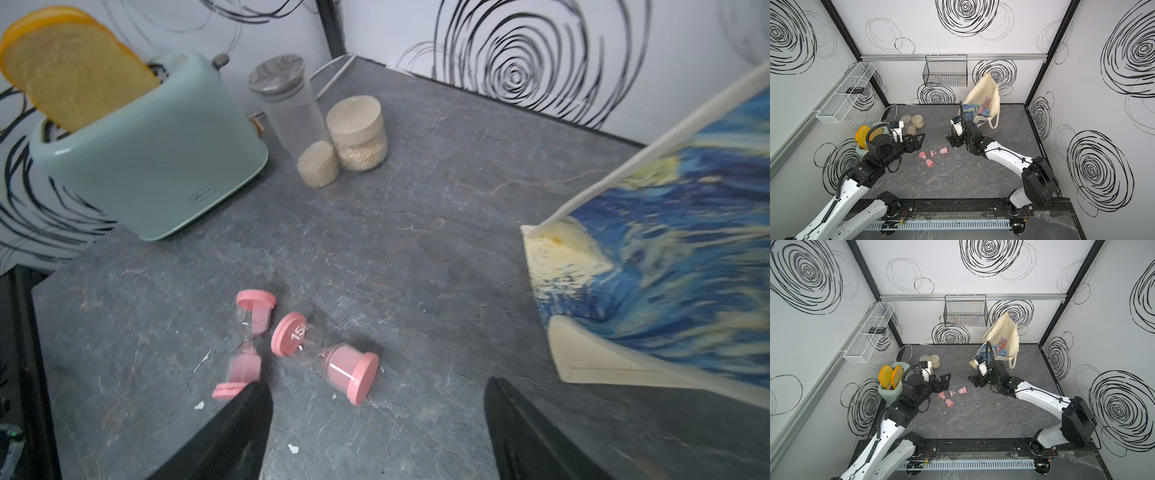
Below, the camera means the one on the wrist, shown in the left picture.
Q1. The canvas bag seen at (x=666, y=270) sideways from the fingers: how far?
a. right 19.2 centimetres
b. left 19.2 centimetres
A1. a

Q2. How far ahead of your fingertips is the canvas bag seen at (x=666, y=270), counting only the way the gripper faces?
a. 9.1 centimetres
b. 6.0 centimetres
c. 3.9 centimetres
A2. a

